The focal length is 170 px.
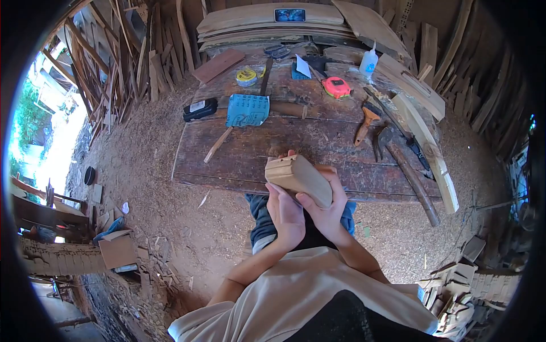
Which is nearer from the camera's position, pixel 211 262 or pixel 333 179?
pixel 333 179

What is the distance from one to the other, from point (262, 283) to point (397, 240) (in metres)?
1.355

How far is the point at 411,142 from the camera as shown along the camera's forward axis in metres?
0.370

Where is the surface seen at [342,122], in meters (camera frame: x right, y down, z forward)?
(0.172, -0.131, 0.411)

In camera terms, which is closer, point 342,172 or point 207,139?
point 342,172

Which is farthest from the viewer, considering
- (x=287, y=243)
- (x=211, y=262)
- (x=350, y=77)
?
(x=211, y=262)

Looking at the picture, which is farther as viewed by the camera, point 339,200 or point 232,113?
point 232,113

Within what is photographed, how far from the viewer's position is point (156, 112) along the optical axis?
4.971 feet

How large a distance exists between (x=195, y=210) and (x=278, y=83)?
1152 millimetres

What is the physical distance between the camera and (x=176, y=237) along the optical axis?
119.7 centimetres

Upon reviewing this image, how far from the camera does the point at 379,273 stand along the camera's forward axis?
326 millimetres

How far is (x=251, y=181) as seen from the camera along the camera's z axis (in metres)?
0.386

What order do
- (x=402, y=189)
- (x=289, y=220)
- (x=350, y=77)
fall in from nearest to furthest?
(x=289, y=220) < (x=402, y=189) < (x=350, y=77)

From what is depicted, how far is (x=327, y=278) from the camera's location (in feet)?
0.935

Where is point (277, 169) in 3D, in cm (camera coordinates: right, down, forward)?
(0.3, -0.6, 24.4)

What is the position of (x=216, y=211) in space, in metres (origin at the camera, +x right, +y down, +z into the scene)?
(-0.449, 0.285, 1.255)

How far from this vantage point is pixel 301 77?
460 millimetres

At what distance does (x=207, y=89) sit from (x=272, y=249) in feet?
1.586

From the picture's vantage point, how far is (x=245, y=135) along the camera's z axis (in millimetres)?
415

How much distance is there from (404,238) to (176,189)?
1969 millimetres

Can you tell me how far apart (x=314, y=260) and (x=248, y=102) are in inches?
16.75

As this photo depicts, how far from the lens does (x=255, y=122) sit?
398mm

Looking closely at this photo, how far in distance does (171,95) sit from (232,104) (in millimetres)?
1653
